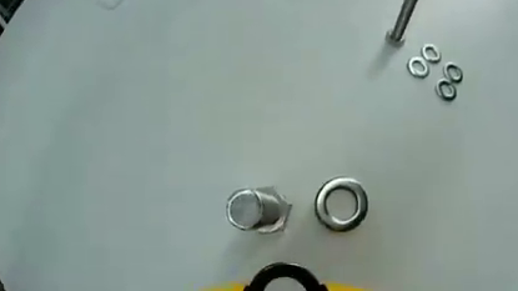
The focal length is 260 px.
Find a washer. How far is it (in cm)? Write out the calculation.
Pixel: (340, 182)
Edge pixels: (341, 177), (341, 231)
Apparent size = 231 − 177 = 54 px
Actual size ≈ 3.6 cm
Distance = focal length × actual size ÷ apparent size = 260 × 3.6 ÷ 54 = 17.3 cm
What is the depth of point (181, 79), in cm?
20.4
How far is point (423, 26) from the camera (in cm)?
19.0
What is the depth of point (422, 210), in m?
0.167
